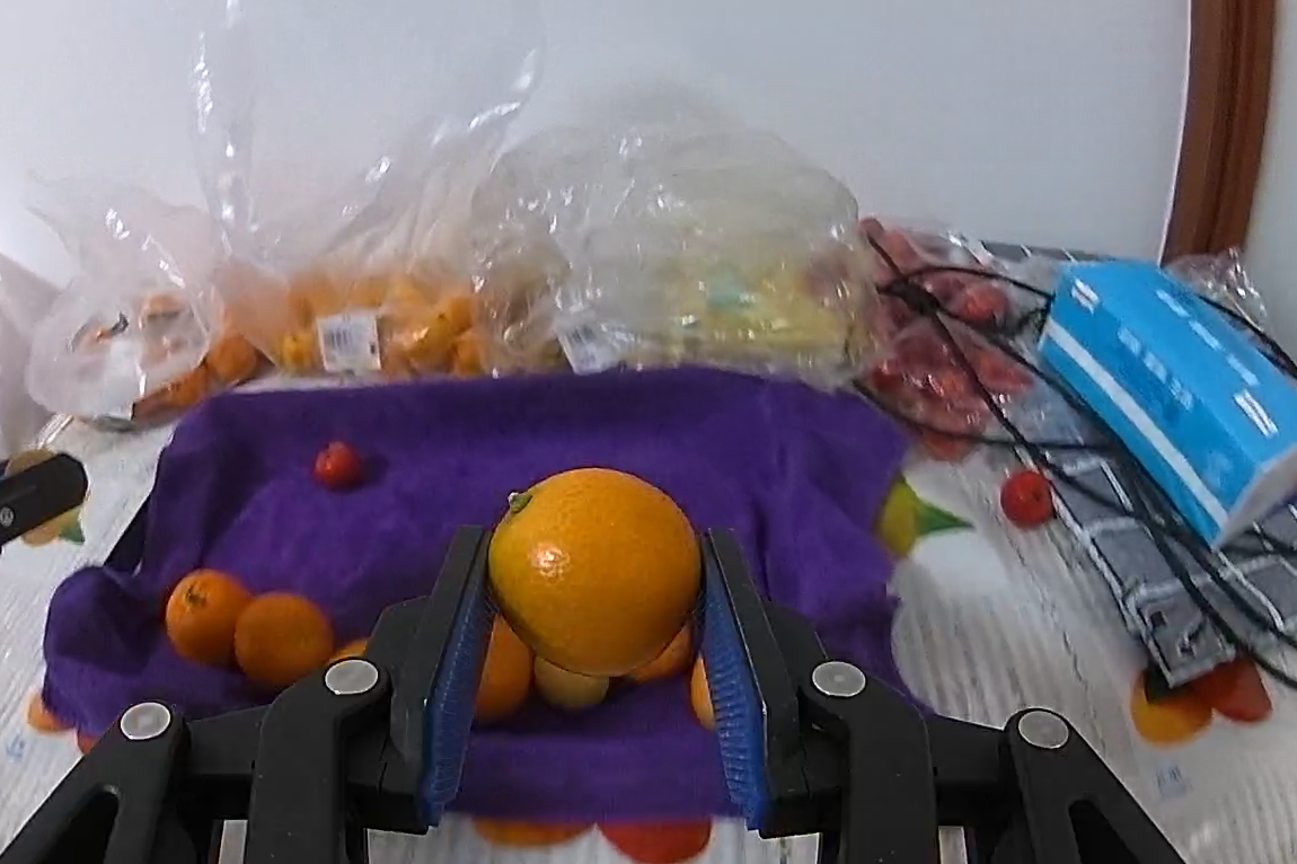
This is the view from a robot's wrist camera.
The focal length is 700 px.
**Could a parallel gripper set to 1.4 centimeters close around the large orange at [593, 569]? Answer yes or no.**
No

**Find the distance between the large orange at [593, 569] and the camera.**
3.9 inches

